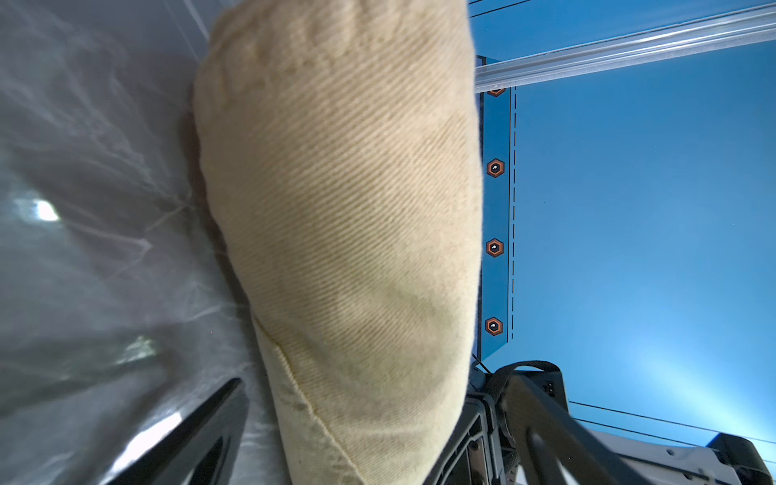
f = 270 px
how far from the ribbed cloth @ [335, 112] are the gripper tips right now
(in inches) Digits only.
3.3
